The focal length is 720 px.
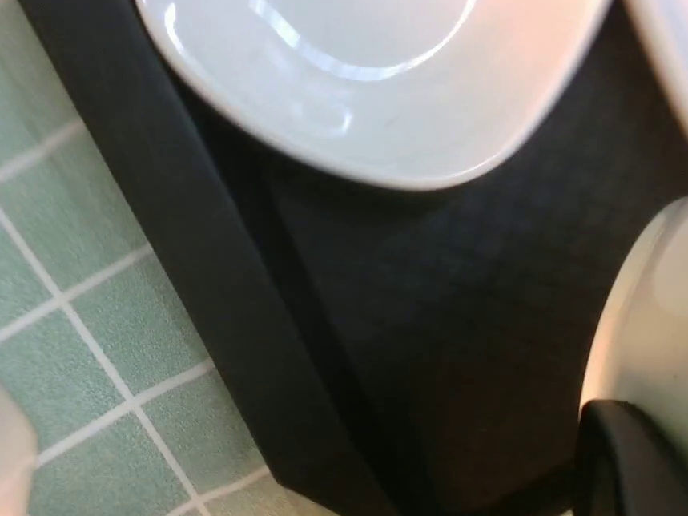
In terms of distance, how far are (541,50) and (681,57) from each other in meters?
0.054

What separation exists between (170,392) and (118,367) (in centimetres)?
1.8

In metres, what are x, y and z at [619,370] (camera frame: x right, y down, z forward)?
(0.046, 0.019, 0.120)

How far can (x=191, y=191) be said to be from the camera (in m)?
0.200

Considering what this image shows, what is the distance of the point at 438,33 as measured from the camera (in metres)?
0.224

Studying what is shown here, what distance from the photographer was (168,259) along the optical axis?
202mm

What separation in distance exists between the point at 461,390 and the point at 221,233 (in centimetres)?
10.6

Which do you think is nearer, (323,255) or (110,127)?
(110,127)

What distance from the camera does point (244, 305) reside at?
20.8 centimetres

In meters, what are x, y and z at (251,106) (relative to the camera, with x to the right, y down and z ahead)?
(-0.024, -0.040, 0.192)

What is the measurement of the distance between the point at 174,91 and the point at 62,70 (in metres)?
0.028

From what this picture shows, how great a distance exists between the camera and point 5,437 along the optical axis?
206 millimetres

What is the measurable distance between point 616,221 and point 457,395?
0.084 metres

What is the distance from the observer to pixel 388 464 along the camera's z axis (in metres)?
0.249

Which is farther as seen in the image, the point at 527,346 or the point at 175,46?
the point at 527,346

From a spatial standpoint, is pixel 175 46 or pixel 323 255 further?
pixel 323 255

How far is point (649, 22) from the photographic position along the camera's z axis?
232mm

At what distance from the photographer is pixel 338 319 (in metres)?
0.244

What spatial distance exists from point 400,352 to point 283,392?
2.02 inches

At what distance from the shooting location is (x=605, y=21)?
9.63 inches

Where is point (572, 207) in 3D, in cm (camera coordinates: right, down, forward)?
(8.0, -1.8, 25.3)
